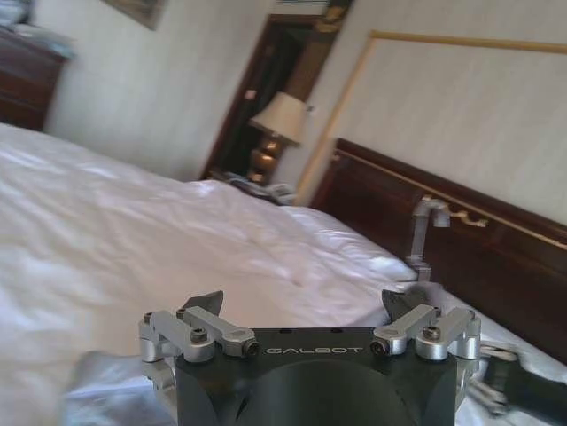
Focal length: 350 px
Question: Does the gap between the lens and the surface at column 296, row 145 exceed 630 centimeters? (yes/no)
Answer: No

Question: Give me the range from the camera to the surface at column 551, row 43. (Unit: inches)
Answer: Around 68.9 inches.

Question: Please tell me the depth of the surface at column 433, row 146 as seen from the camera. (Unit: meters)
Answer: I'd estimate 2.084 meters.

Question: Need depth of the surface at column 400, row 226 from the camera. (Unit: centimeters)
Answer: It's about 209.1 centimeters away.

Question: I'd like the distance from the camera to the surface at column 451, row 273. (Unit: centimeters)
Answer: Somewhere near 183.7 centimeters.

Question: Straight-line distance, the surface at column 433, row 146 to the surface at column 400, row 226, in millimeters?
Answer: About 519 millimeters.

